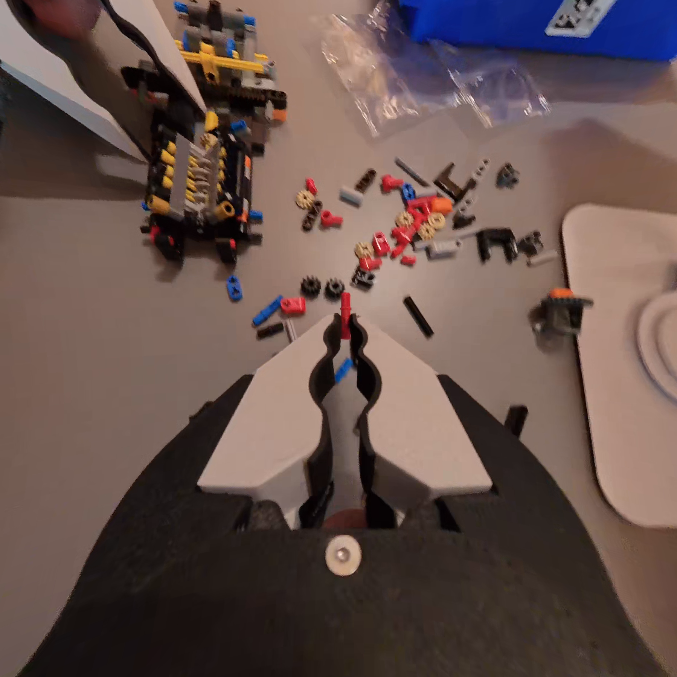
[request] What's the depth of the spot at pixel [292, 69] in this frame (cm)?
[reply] ~24.7 centimetres
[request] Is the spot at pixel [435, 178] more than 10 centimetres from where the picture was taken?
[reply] yes
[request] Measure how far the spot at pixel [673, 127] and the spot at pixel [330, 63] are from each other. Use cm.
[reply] ~31.2 centimetres
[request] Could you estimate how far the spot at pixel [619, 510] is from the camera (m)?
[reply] ~0.176 metres
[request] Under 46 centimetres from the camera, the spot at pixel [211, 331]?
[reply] yes
